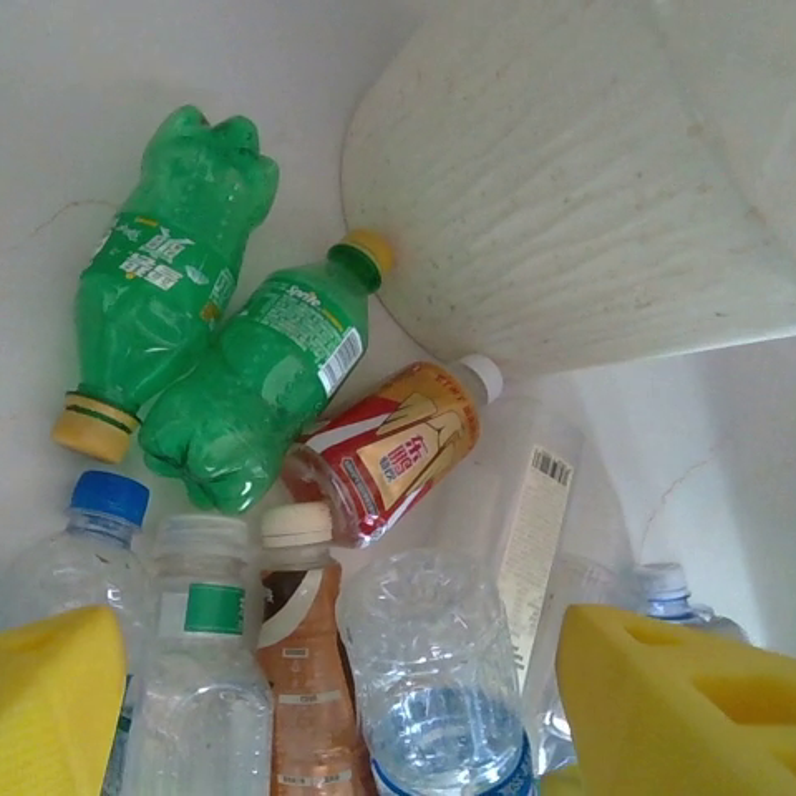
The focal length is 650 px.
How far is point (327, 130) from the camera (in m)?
0.39
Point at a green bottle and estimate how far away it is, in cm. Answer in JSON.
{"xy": [156, 286], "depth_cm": 26.0}
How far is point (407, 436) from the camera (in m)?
0.31
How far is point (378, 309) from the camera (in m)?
0.39
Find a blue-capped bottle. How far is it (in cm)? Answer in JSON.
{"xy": [87, 564], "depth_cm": 24.9}
